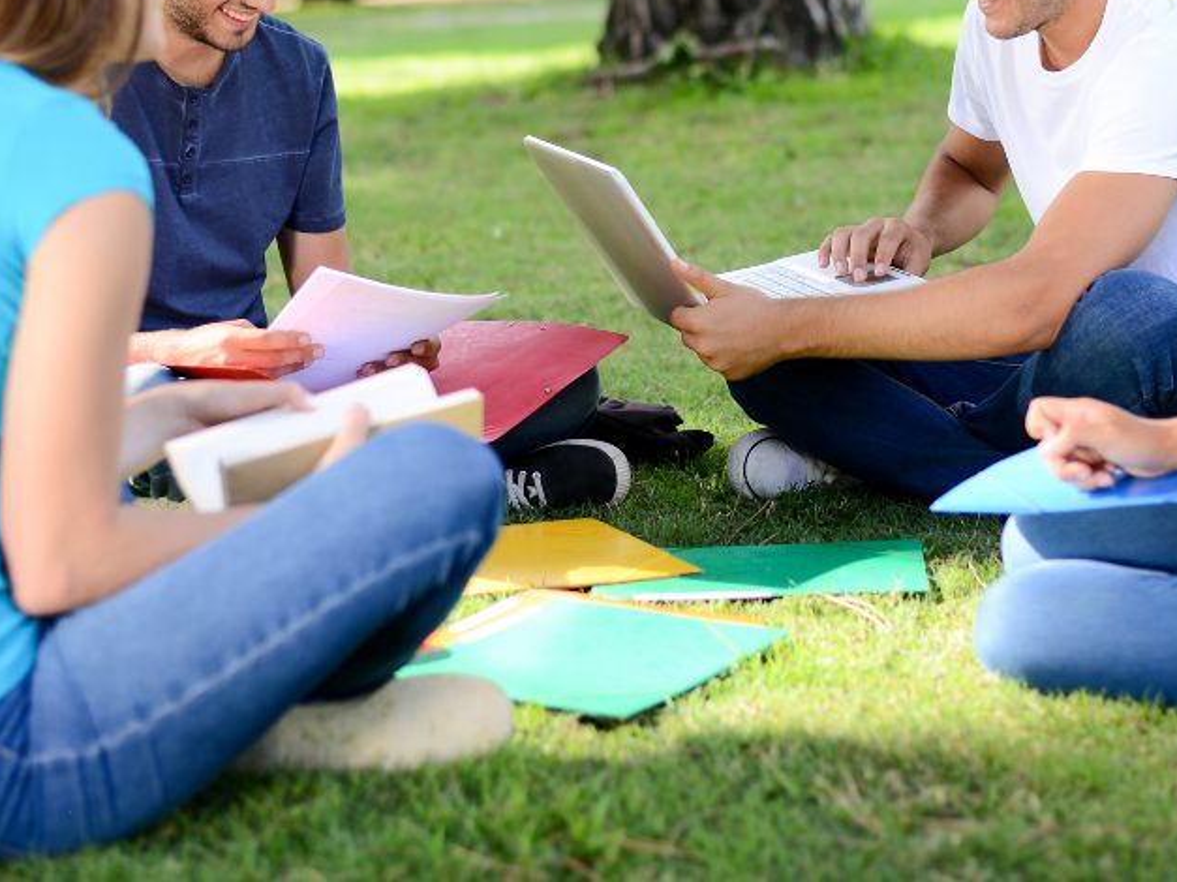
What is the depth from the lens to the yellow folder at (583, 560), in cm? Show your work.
Edges: (468, 588), (697, 567)
True span across the line of sight ≈ 38.1 cm
Span in pixels = √((697 - 468)² + (588 - 567)²) = 230 px
Focal length ≈ 2140 px
Distance from the camera = focal length · true span / span in pixels = 2140 · 38.1 / 230 = 354.5 cm
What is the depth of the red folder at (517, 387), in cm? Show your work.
Edges: (486, 440), (626, 335)
True span across the line of sight ≈ 32.3 cm
Span in pixels = √((626 - 486)² + (440 - 335)²) = 175 px
Distance from the camera = focal length · true span / span in pixels = 2140 · 32.3 / 175 = 395.0 cm
